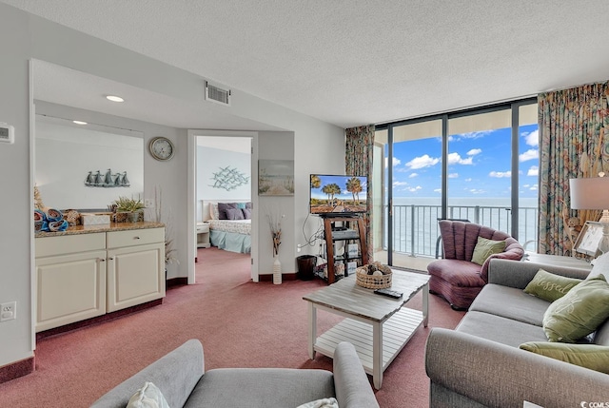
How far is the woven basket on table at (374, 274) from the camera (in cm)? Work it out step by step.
Endpoints: (355, 275), (392, 275)
Real size ≈ 30.0 cm
Size in pixels = 392 - 355 = 37 px
Focal length ≈ 270 px
Depth = focal length · real size / size in pixels = 270 · 30.0 / 37 = 218.9 cm
